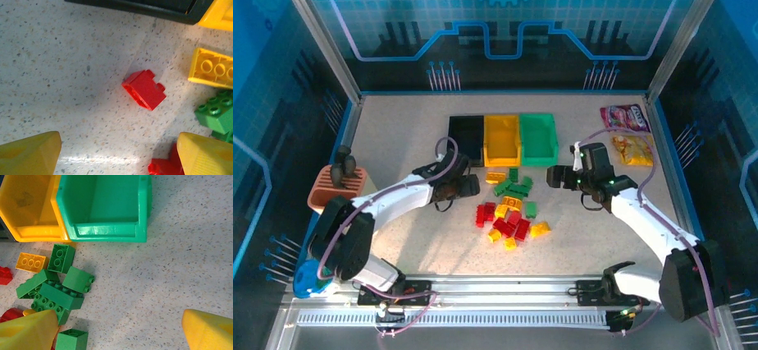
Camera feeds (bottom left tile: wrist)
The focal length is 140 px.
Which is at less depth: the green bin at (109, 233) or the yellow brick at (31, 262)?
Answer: green bin
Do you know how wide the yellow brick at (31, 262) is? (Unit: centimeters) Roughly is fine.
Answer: 3
